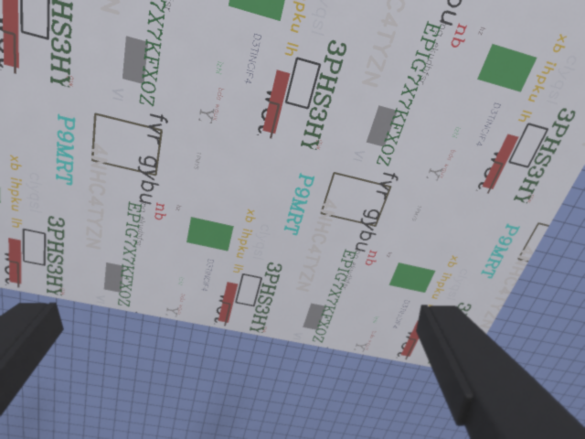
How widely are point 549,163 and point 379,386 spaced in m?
0.150

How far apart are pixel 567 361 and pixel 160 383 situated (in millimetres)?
236

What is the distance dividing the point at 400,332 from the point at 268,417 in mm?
98

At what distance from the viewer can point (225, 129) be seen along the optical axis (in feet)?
0.566

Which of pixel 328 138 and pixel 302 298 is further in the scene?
pixel 302 298

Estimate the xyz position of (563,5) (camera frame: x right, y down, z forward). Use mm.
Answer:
(105, -83, 157)

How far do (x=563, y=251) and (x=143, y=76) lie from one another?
0.214 m

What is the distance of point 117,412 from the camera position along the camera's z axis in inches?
9.47

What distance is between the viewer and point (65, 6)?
0.152m

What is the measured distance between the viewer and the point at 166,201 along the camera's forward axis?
0.609 feet

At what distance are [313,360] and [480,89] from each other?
0.161m

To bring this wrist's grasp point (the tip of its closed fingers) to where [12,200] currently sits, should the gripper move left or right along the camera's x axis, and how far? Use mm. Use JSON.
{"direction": "left", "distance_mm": 114}

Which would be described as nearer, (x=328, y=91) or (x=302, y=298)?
(x=328, y=91)

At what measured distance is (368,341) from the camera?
22.4cm

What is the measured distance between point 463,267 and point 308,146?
10.2 cm

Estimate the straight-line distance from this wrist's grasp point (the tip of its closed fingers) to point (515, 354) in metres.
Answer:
0.199

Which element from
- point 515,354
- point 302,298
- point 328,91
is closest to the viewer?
point 328,91

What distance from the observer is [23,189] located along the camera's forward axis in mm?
181

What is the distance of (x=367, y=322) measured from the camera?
21.8cm

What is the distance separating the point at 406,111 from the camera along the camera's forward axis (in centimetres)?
17.2

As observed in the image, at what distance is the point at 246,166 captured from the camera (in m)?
0.180

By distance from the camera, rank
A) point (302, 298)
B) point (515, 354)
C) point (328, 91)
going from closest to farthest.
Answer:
point (328, 91) → point (302, 298) → point (515, 354)

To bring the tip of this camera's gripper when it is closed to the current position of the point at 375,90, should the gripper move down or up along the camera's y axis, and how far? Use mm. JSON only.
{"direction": "up", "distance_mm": 78}

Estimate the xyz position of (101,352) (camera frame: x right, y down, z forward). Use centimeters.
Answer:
(-10.5, 7.3, 22.1)

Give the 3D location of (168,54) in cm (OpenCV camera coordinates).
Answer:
(-4.9, -6.5, 16.0)

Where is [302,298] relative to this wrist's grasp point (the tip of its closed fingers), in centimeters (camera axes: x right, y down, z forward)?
(1.8, 1.7, 10.9)
